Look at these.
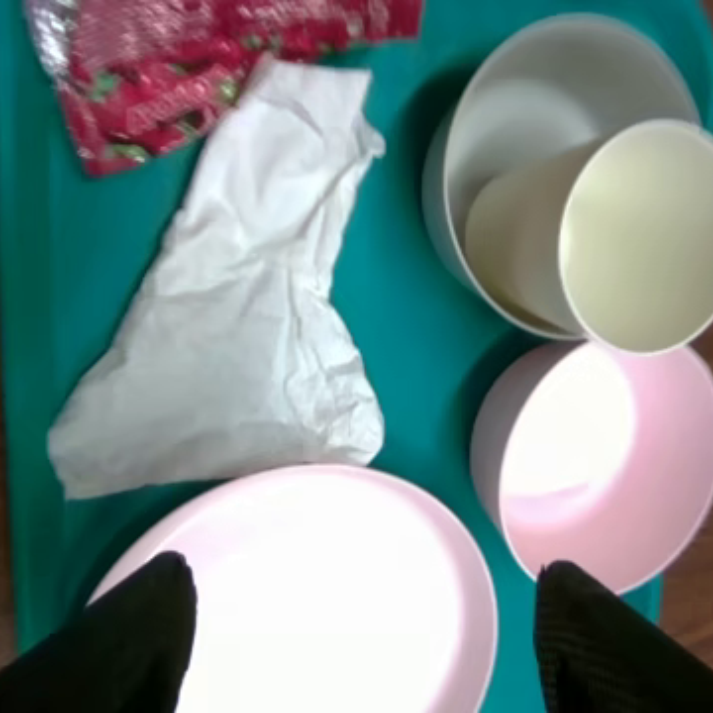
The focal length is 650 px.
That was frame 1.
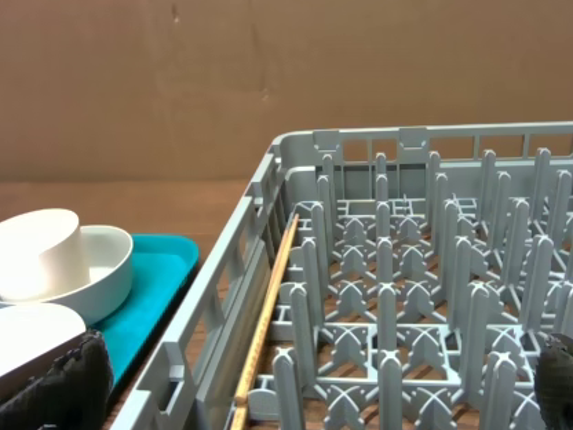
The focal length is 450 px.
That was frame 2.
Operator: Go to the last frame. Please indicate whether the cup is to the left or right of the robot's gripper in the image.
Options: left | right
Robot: left
